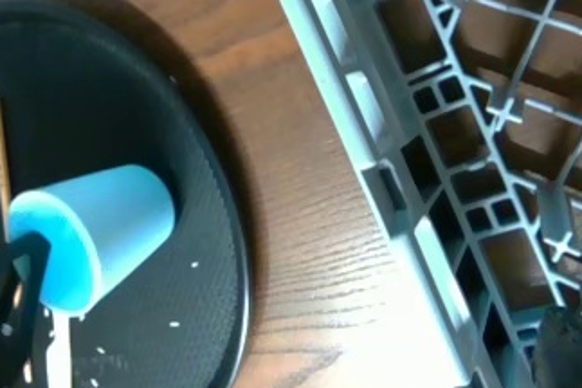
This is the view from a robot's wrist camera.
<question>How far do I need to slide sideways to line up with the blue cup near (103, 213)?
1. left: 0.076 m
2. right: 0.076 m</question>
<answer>1.</answer>
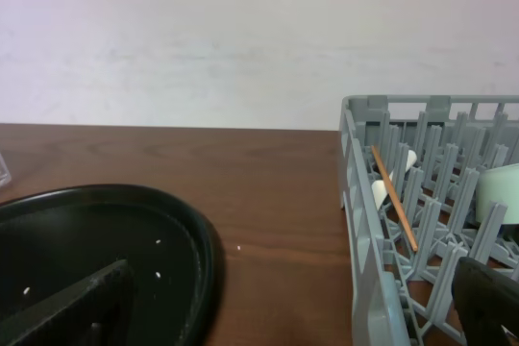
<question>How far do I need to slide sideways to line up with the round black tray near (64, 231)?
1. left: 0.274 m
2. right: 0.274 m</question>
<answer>1.</answer>
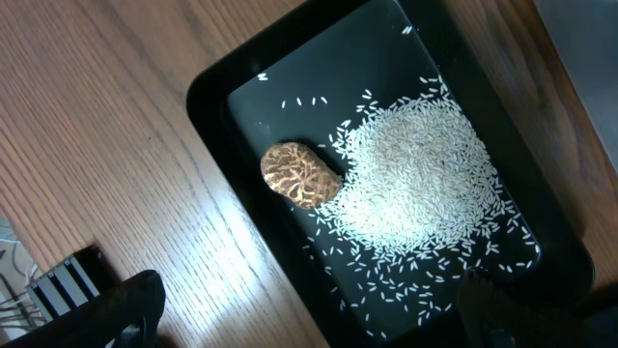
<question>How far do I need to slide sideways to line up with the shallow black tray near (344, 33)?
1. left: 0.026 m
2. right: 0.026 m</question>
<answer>2.</answer>
